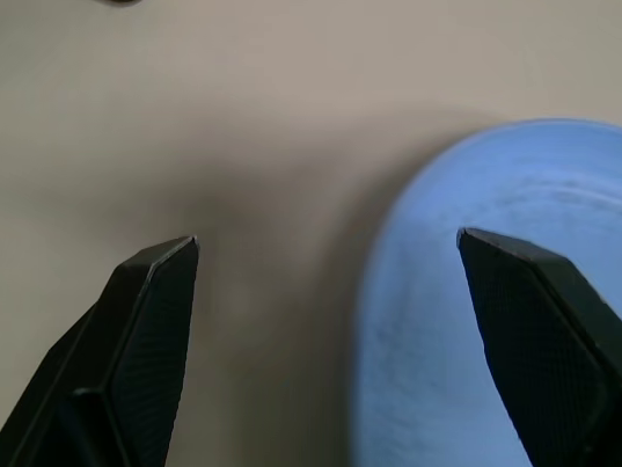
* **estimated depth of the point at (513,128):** 0.162 m
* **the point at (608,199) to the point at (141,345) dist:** 0.176 m
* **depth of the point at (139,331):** 0.065 m
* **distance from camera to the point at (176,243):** 0.091 m
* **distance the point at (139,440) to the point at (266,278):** 0.069 m
